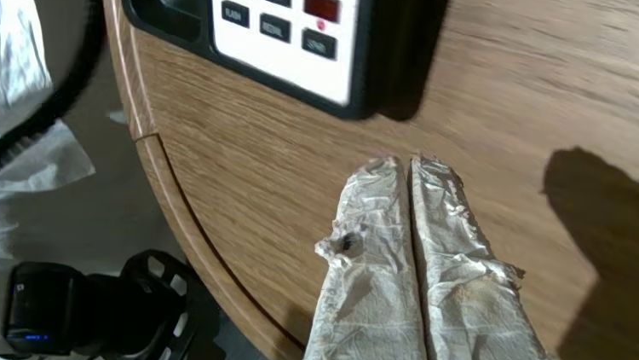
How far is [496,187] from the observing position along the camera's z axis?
17.7cm

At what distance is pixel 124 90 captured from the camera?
12.94 inches

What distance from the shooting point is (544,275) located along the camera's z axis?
0.562 feet

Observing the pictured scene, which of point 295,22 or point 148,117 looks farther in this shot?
point 148,117

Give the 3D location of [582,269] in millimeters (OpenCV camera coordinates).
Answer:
(81, 27, 163)

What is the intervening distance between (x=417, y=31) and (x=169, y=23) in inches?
4.73

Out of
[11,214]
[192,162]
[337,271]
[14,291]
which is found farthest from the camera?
[11,214]

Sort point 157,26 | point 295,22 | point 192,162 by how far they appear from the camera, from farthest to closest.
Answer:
point 192,162, point 157,26, point 295,22

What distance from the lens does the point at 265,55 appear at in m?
0.209

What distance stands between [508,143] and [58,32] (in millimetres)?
539

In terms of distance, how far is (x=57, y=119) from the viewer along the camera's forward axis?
60.1 centimetres

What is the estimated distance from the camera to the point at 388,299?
8.5cm

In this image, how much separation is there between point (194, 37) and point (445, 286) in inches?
7.28

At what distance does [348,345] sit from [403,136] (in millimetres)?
133

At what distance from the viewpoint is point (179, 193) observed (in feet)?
1.053

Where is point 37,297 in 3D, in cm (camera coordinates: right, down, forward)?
(-24.7, 10.3, 49.2)

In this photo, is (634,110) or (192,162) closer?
(634,110)

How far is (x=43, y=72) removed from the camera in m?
0.576

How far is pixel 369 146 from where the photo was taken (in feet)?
0.709

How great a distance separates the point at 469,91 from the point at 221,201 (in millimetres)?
158

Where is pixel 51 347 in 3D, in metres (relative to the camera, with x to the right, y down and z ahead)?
(-0.241, 0.152, 0.502)

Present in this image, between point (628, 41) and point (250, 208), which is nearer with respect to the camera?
point (628, 41)

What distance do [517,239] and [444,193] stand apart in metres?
0.081
